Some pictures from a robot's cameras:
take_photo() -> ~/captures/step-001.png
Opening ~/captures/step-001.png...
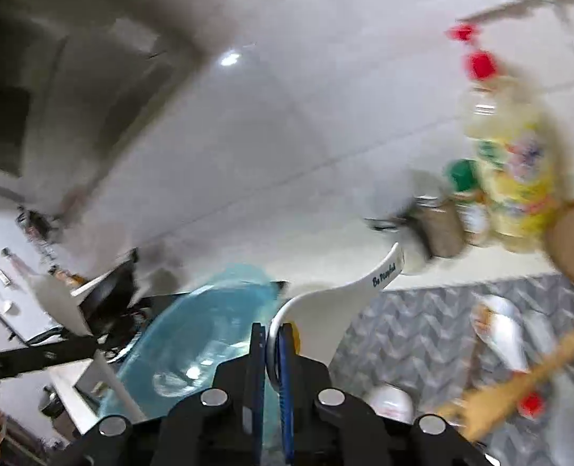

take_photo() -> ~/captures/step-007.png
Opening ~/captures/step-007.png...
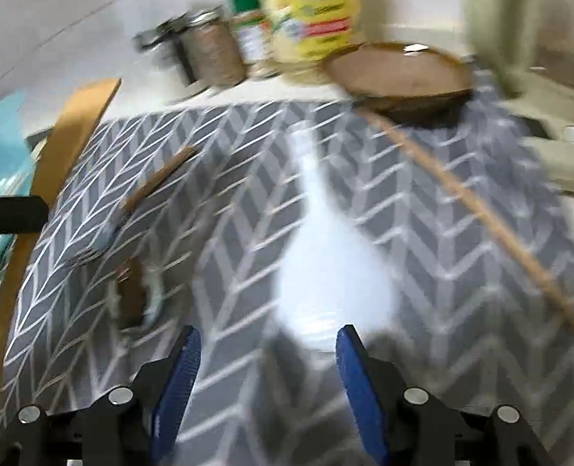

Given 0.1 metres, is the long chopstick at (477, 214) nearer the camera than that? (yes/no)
No.
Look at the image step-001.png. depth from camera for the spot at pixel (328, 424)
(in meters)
0.073
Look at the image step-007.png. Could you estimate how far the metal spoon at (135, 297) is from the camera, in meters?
0.192
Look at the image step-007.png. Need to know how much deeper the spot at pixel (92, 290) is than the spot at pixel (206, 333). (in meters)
0.033
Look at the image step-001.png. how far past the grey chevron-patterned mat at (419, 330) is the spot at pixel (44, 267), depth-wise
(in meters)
0.987
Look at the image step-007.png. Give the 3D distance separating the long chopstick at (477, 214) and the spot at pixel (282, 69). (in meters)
0.257
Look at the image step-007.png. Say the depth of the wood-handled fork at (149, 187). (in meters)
0.255
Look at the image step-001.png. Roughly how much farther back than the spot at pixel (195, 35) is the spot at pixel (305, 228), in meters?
0.184
